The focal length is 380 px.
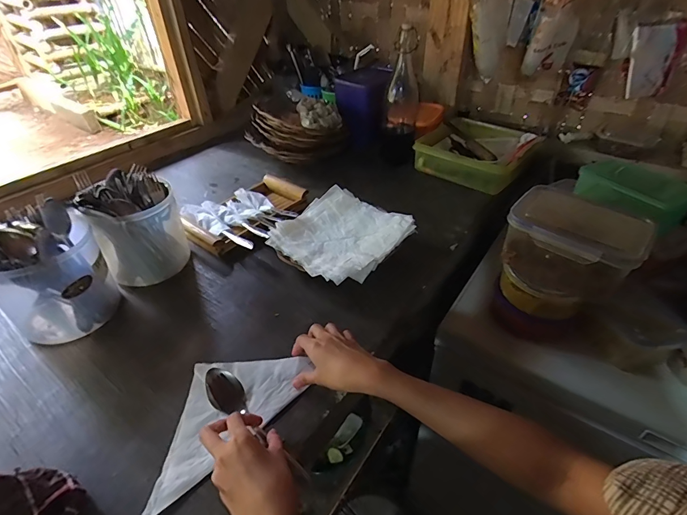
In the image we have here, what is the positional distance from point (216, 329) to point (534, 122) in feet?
3.225

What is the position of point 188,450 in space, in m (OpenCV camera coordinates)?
(-0.172, 0.215, 0.421)

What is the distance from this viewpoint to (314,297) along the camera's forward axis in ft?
2.024

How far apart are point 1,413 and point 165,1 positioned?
929mm

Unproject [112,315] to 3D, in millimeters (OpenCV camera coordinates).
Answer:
(-357, 90, 586)

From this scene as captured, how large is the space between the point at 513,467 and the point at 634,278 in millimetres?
487

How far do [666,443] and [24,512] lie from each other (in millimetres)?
778

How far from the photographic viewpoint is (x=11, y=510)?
35.2 cm

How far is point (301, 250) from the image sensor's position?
0.655m

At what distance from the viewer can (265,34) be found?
1.282 meters

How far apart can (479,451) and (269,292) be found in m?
0.388

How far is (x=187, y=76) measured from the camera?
1.022 m

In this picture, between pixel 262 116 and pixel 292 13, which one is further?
pixel 292 13

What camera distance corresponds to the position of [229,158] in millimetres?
1033

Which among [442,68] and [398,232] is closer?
[398,232]

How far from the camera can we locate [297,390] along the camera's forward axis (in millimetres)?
482

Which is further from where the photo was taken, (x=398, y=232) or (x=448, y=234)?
(x=448, y=234)

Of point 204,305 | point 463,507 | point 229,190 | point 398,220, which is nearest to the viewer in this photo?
point 204,305

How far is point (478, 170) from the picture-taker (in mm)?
851

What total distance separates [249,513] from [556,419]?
0.540 meters

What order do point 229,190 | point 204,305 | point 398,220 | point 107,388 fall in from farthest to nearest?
point 229,190
point 398,220
point 204,305
point 107,388

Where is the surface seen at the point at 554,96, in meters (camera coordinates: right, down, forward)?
(0.538, -0.411, 0.968)

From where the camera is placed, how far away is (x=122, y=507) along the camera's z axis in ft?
1.255
